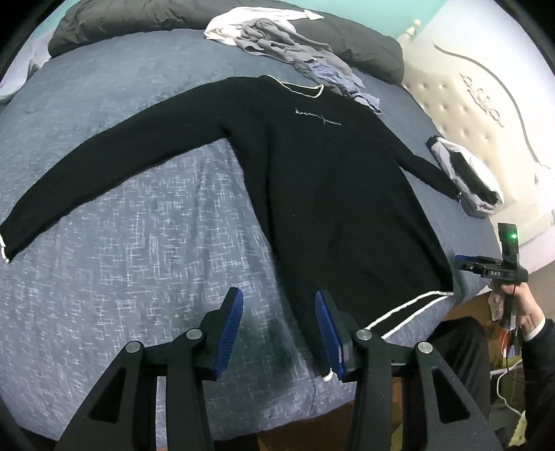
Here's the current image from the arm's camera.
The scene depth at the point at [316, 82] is 54.0 cm.
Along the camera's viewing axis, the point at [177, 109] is 28.2 cm out.
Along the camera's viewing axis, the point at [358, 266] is 28.7 cm out.
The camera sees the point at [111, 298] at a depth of 16.4 cm.
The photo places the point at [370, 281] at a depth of 28.4 cm.
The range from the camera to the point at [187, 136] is 27.6 cm.
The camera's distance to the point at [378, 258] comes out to 30.9 cm.
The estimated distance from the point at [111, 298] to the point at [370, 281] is 32.9 cm.
